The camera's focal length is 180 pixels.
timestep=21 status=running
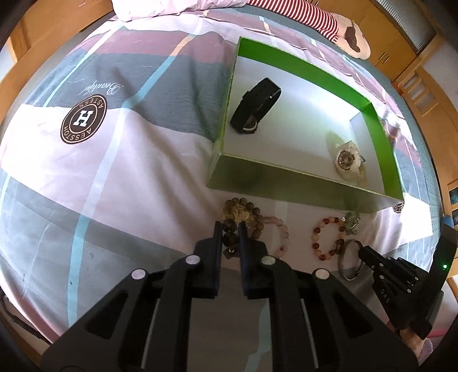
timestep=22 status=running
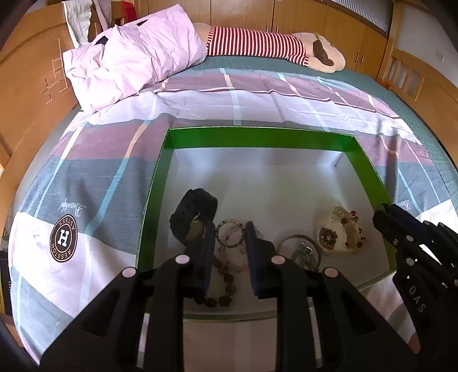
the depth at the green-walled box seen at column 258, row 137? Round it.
0.22m.

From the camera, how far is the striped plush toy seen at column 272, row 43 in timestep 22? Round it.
0.68m or so.

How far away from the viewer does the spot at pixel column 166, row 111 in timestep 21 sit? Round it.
Depth: 0.20m.

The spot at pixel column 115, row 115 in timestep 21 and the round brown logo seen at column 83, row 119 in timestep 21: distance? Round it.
I get 0.06m.

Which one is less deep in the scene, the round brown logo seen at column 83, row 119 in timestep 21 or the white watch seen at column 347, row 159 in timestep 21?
The round brown logo is in front.

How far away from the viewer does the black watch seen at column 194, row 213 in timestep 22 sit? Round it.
About 0.15m.

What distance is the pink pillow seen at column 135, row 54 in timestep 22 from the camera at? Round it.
Its depth is about 0.37m.

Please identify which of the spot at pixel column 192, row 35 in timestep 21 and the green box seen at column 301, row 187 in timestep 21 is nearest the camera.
The green box seen at column 301, row 187 in timestep 21 is in front.

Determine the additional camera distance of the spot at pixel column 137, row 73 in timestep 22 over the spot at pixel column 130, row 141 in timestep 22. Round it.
Depth difference is 0.10m.

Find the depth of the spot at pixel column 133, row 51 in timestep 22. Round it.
It's roughly 0.36m from the lens.

